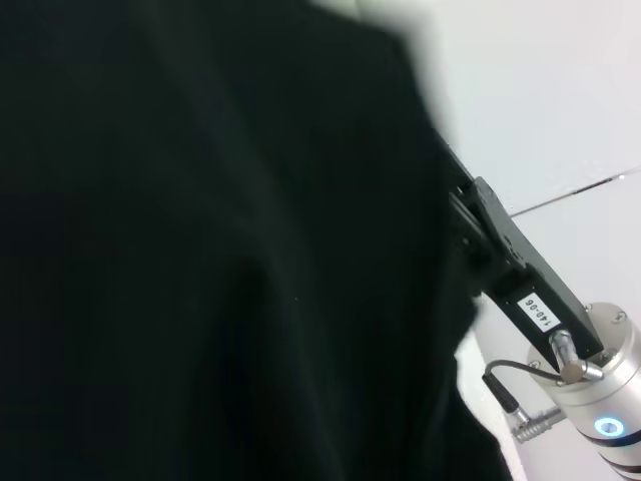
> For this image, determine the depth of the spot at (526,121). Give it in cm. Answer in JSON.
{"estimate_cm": 68.5}
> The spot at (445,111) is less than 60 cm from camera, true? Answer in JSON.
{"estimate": false}
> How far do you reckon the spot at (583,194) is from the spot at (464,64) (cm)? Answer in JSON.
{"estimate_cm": 19.9}
